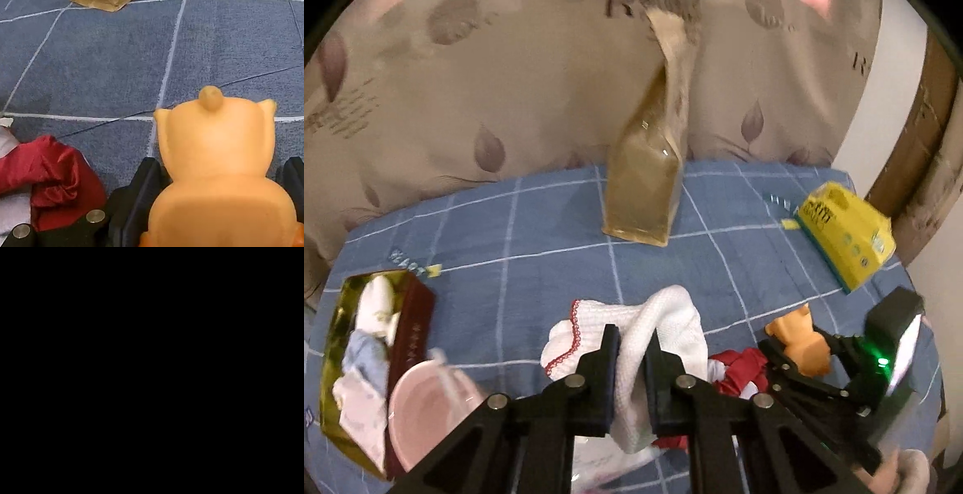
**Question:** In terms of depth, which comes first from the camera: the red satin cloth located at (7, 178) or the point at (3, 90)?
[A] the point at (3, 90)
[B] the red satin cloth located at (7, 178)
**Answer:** B

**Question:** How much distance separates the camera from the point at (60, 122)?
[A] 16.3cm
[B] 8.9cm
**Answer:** A

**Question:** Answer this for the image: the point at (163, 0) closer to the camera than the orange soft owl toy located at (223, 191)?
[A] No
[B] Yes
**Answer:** A

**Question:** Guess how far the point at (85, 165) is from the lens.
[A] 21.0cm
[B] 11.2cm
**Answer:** B

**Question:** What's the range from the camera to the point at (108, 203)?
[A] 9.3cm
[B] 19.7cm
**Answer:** A

